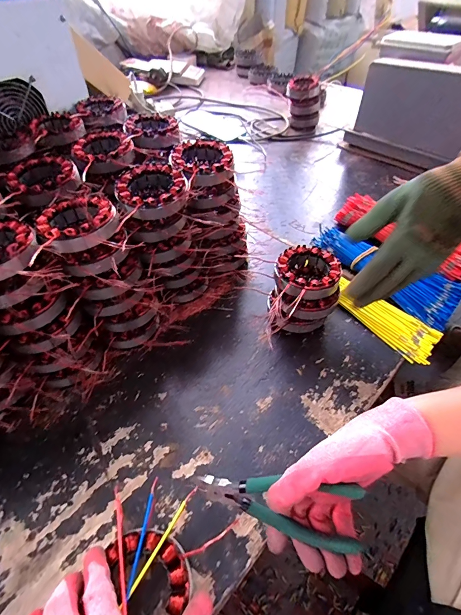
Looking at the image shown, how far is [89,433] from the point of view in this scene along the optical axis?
15.53 inches

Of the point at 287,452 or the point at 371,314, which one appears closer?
the point at 287,452

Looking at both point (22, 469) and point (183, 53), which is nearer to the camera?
point (22, 469)

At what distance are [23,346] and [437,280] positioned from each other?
575mm

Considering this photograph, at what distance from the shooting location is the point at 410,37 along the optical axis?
2.509 feet

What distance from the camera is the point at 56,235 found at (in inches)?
13.80

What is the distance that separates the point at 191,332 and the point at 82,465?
211mm

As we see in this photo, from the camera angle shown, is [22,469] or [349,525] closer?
[349,525]

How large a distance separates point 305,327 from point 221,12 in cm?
161.6

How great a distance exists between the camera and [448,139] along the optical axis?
0.820m

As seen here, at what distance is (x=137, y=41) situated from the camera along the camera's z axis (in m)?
1.376

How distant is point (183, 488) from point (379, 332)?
332 mm

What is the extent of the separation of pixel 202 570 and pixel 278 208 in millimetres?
610

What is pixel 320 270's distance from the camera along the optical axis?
1.572 feet

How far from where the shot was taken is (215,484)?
0.310 meters

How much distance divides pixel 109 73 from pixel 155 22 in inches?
27.61

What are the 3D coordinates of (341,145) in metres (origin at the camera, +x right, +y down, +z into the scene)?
(0.301, -0.436, 0.903)

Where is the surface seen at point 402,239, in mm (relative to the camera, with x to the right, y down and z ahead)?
(189, -75, 368)

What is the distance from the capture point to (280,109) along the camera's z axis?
1095 millimetres

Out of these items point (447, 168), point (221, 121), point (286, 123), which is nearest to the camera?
point (447, 168)

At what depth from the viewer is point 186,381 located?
441 millimetres

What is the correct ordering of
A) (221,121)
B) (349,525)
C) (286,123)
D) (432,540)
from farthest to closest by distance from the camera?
(286,123) → (221,121) → (432,540) → (349,525)

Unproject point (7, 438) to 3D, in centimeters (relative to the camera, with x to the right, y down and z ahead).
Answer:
(-25.8, 15.2, 38.7)
